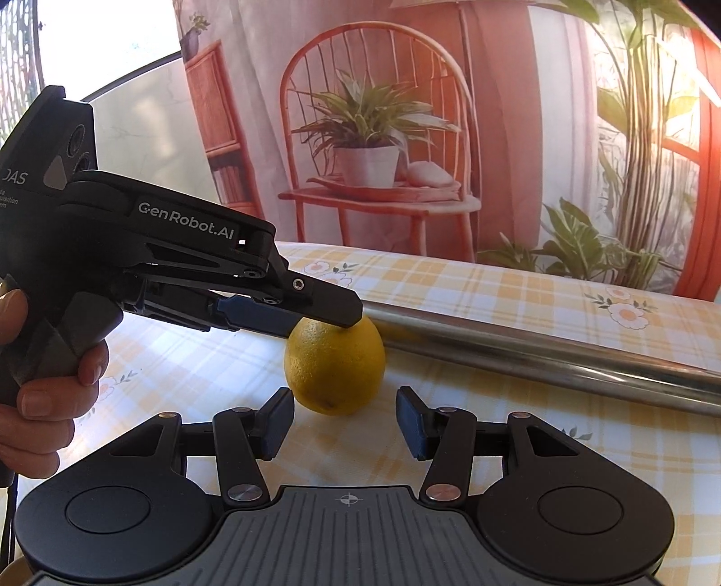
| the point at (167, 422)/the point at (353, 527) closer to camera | the point at (353, 527) |
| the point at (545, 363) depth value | 16.3cm |
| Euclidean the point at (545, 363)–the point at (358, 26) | 59.4cm |
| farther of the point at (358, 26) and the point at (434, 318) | the point at (358, 26) |
